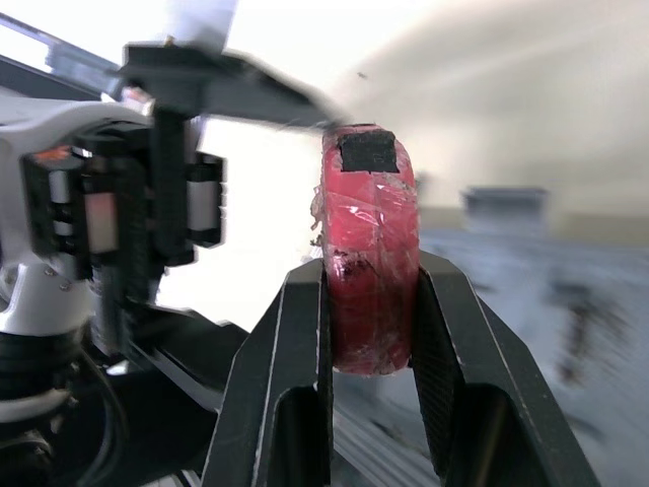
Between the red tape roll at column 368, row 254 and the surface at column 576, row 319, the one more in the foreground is the red tape roll at column 368, row 254.
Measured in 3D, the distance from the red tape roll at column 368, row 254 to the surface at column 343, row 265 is 0.005 meters.
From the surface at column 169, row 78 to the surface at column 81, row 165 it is 0.043 meters.
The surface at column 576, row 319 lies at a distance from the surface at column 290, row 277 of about 0.133 meters.
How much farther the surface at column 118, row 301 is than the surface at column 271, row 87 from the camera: 0.055 meters.
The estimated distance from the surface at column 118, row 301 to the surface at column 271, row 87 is 0.104 meters.
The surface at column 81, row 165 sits 0.125 meters from the camera.
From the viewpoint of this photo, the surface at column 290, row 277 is 0.079 meters away.
